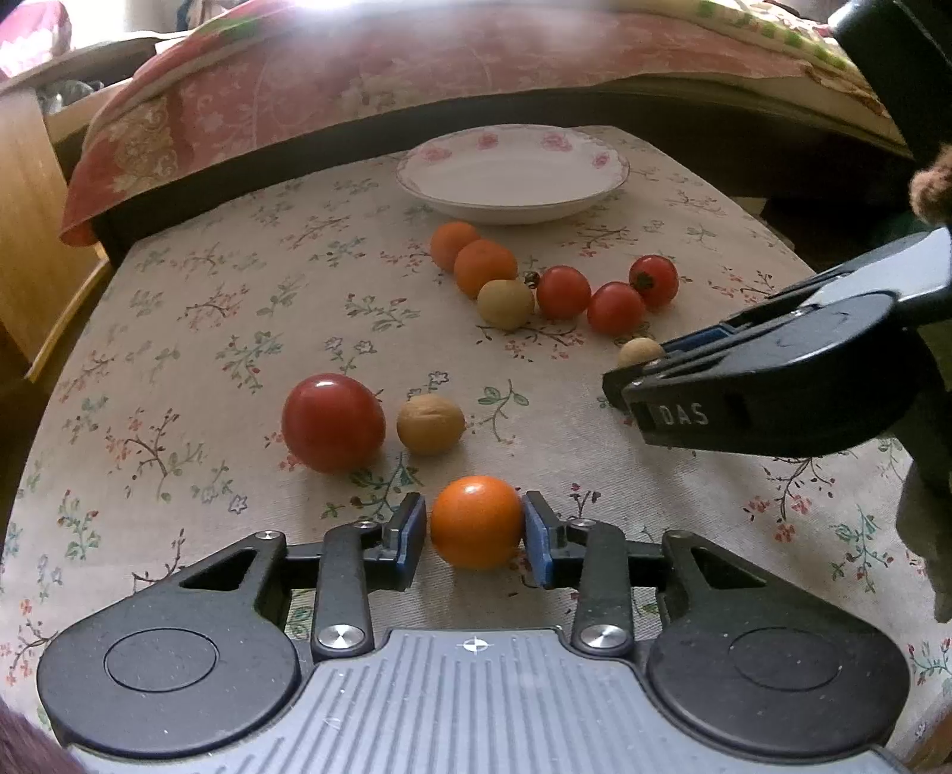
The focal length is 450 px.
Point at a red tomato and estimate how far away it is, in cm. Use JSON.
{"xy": [332, 420], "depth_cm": 16.2}
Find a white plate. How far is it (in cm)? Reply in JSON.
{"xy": [510, 173], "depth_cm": 35.0}
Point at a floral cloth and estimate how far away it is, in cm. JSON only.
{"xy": [160, 458], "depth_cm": 19.2}
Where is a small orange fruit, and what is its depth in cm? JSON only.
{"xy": [477, 514], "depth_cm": 13.6}
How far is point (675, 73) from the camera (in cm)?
40.1
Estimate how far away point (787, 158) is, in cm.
51.1
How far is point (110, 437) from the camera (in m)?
0.201
